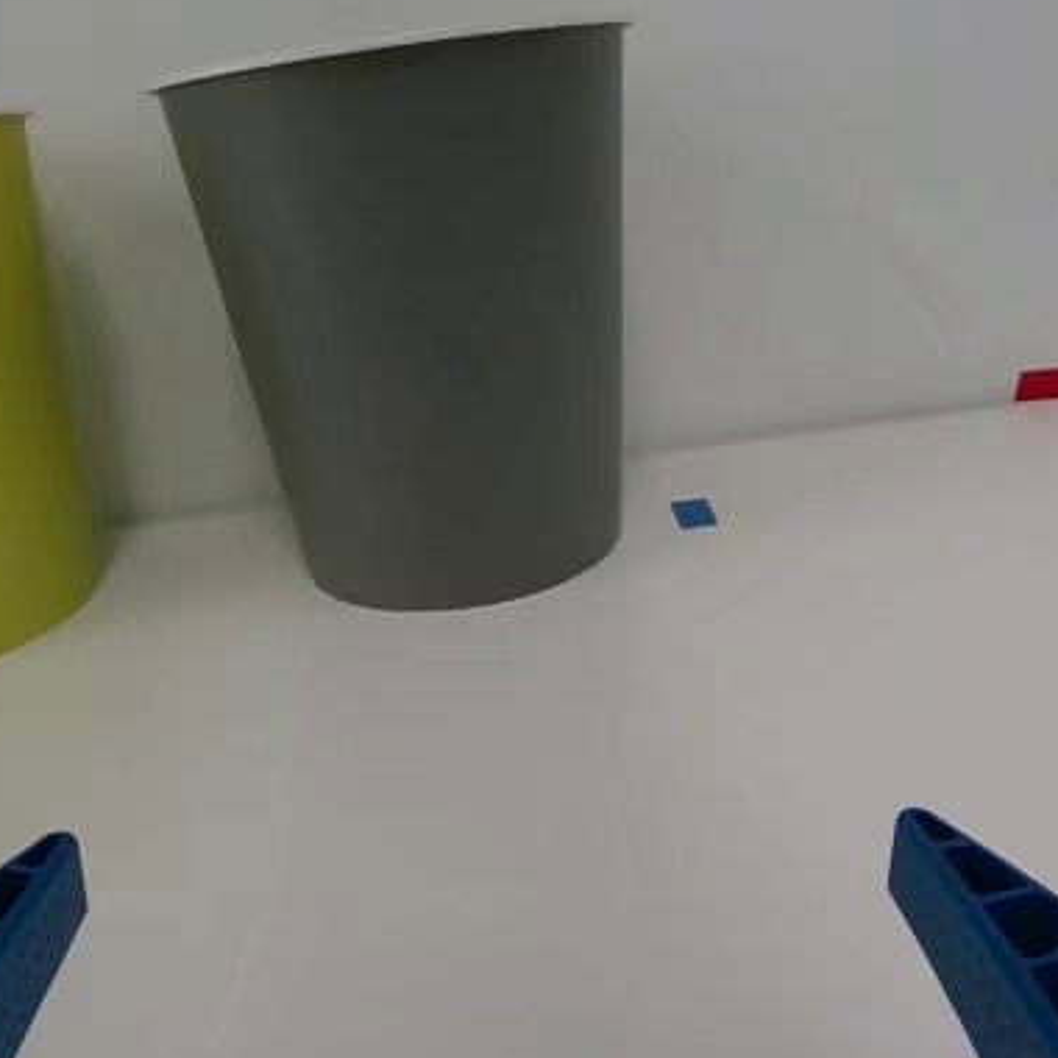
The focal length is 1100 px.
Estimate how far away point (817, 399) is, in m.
0.650
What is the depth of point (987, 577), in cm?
44.5
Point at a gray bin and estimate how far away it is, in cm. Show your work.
Pixel: (427, 327)
Opposite edges: (386, 44), (446, 609)
Apparent span = √((446 - 386)² + (609 - 44)²) = 568 px
Actual span ≈ 22.7 cm
Distance = focal length × actual span / apparent span = 1100 × 22.7 / 568 = 44.0 cm
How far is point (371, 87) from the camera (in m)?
0.380
